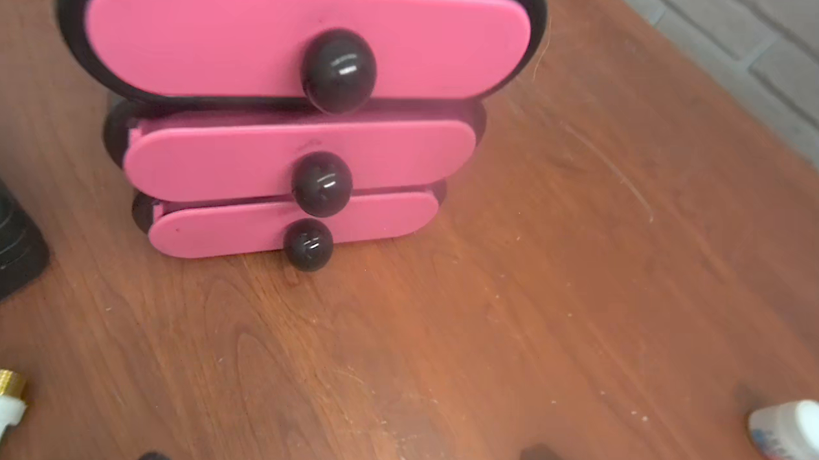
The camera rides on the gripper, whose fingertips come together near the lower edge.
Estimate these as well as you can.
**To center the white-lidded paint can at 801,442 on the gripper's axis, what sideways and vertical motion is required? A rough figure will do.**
You'd move 27cm right and 15cm down.

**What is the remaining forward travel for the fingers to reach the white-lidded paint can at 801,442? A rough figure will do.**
11cm along the approach axis.

